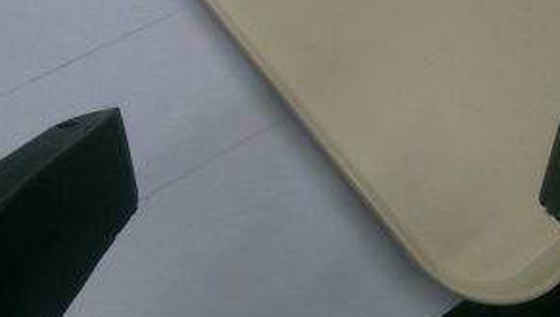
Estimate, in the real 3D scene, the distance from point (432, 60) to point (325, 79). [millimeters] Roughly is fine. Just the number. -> 54
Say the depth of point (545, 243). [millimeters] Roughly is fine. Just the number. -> 161
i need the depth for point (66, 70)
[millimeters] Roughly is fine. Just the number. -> 213
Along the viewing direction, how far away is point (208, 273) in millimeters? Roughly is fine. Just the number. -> 167
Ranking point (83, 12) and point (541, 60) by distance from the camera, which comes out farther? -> point (83, 12)
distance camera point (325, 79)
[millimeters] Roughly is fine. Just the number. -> 199
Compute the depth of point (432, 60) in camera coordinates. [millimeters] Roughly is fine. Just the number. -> 199
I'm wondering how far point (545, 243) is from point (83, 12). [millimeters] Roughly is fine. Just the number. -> 249
